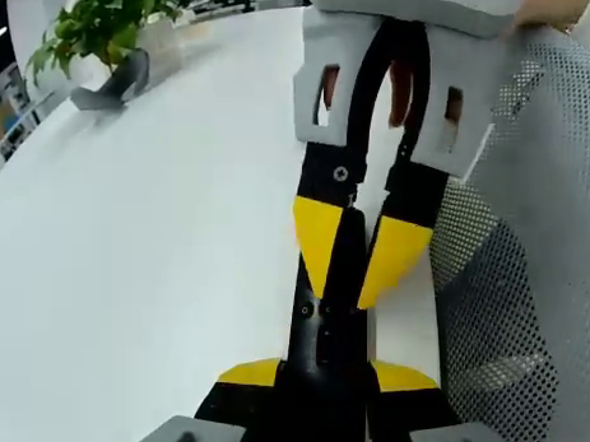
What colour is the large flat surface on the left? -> White
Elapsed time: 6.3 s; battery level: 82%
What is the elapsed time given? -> 6.3 s
Distance of the spot at pixel [241, 212] from camera < 14 cm? Yes or no? -> No
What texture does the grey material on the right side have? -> A mesh with small holes
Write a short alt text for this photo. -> Two grippers meet at a slim dark object above a tabletop, with a leafy plant in the background.
Distance of the spot at [323, 390] from the lens? In cm, please. A rough figure will do. Leave out the unit. -> 10
Tell me: the white bench at [138, 282] or the spot at pixel [291, 340], which is nearer the camera? -> spot at pixel [291, 340]
